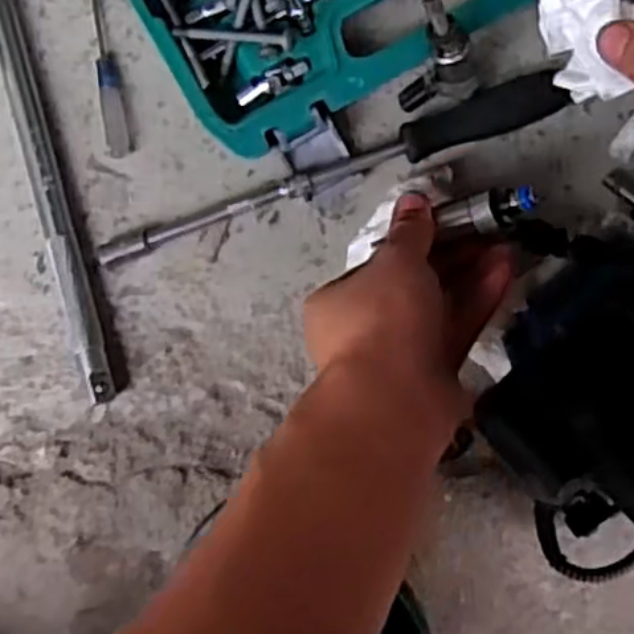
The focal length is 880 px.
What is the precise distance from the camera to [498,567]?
46.0 centimetres

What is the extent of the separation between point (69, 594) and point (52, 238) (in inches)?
7.14

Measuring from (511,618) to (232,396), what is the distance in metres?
0.180

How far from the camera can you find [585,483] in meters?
0.356

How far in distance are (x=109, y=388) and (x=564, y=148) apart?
26.5cm

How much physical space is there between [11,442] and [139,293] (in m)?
0.101

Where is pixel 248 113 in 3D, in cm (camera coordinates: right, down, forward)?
(-3.4, -10.4, 43.7)

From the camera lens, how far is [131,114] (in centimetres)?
46.4

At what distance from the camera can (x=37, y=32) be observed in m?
0.468

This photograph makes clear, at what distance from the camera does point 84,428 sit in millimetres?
466

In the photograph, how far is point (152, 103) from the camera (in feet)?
1.524

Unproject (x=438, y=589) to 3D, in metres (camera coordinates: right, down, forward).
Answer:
(0.062, 0.135, 0.458)

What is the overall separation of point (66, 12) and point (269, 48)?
0.124m

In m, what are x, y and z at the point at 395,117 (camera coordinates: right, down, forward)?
(0.041, -0.107, 0.456)

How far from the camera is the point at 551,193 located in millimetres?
455

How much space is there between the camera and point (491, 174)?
45.5 centimetres

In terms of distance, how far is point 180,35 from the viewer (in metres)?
0.437
